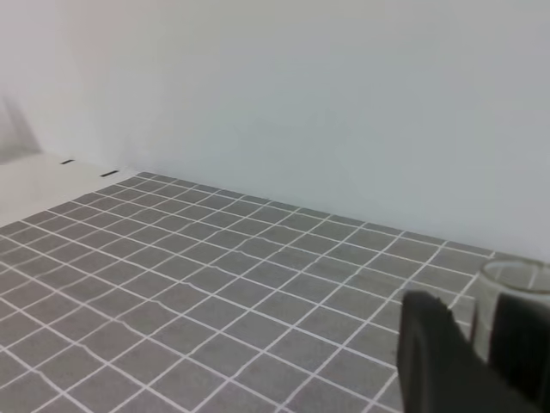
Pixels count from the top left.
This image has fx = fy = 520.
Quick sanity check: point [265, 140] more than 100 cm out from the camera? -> no
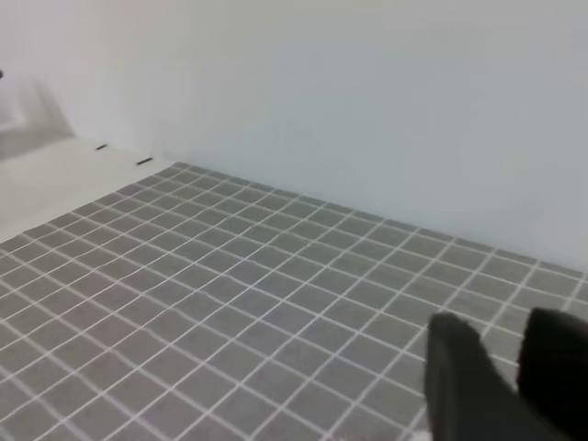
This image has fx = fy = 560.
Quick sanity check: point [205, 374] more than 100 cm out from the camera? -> no
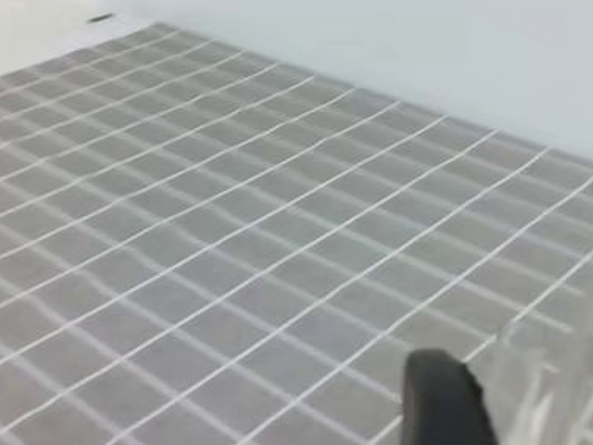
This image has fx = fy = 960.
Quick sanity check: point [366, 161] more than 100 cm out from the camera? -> no
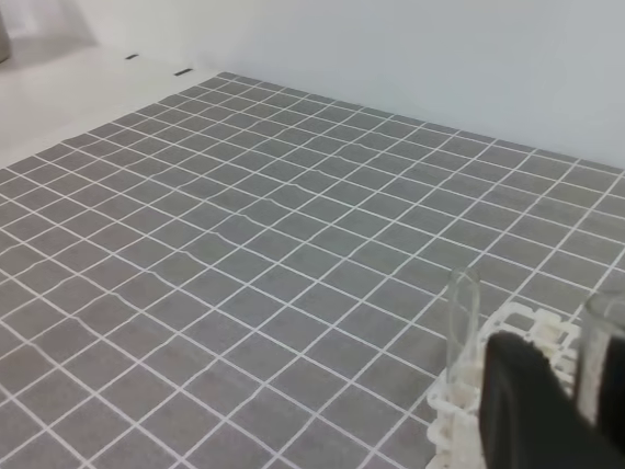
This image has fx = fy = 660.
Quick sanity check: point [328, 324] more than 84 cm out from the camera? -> no
